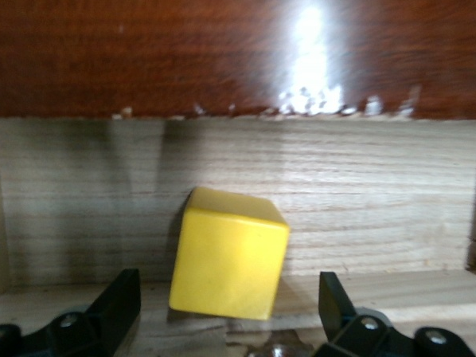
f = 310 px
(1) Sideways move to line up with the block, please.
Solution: Right by 0.2 cm.
